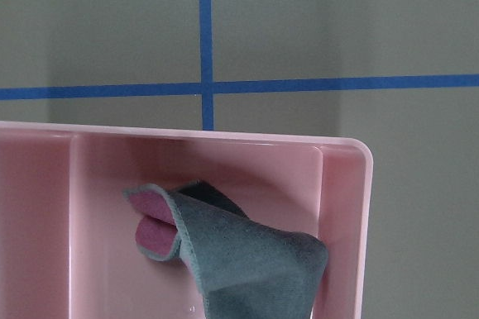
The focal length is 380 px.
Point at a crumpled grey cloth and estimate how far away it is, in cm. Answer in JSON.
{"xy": [245, 274], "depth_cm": 27.7}
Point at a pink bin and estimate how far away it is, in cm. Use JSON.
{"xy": [20, 232], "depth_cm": 27.9}
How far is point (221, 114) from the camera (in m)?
0.332
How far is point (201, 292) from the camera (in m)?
0.274
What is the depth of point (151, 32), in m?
0.329
